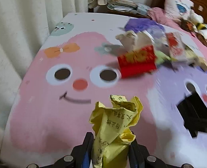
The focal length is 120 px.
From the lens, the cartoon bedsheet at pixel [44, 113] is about 9.1 inches away.
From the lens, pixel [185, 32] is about 35.1 inches away.
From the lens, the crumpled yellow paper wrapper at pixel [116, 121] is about 3.7 inches away.
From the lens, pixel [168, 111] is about 9.8 inches away.
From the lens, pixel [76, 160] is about 2.7 inches away.
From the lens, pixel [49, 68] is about 12.1 inches away.
